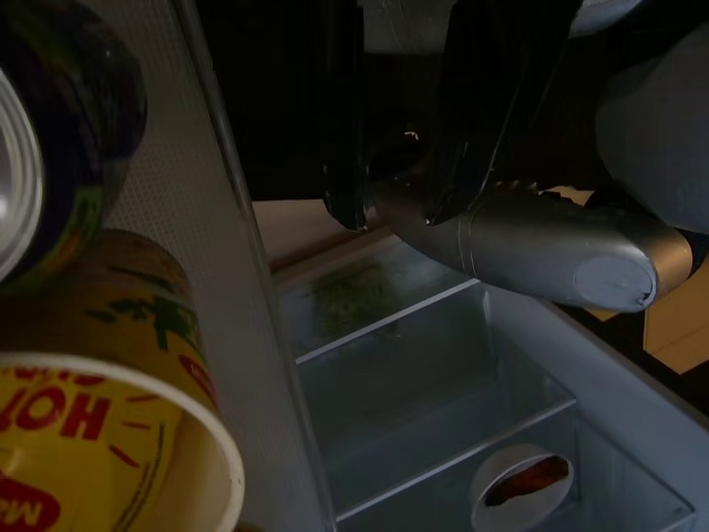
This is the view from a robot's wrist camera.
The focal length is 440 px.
- If I'm looking through this camera, how far away is point x=584, y=234 in cm? Round it.
= 35
- Quick one: point x=636, y=95 nearer the lens than point x=526, y=197?
= Yes.
- what depth is point x=612, y=231 at
I need it in cm. Round it.
= 34
- what is distance of point x=657, y=470 to the camera
I need it in cm. Round it.
= 49
- Give me the range from the camera to point x=659, y=392. I need it in cm. Round it.
= 46
- i need the depth for point x=607, y=469
I need it in cm. Round it.
= 58
- I want to know how far point x=584, y=234 is from point x=659, y=392. I need it in cm. Round it.
= 23
- Point x=612, y=231 to point x=657, y=470, how far in cm? Round it.
= 33
